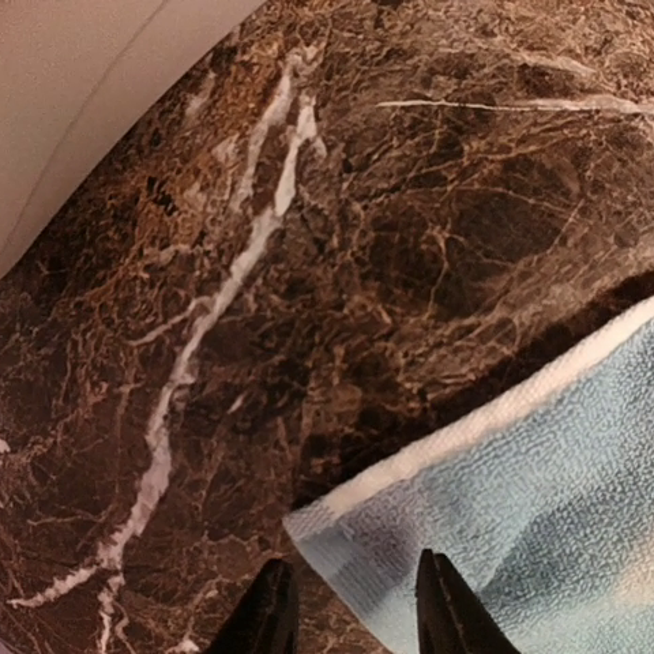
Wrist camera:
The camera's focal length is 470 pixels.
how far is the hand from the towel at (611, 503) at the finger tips approximately 2.4in
